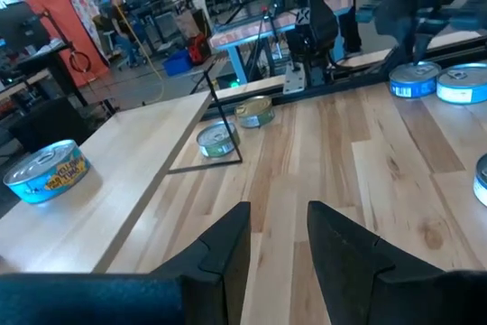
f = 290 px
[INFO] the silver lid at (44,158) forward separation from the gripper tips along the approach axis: 24.1 centimetres.
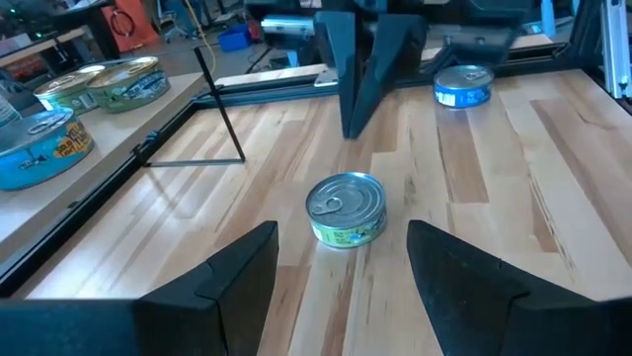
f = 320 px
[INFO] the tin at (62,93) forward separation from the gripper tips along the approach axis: 28.9 centimetres.
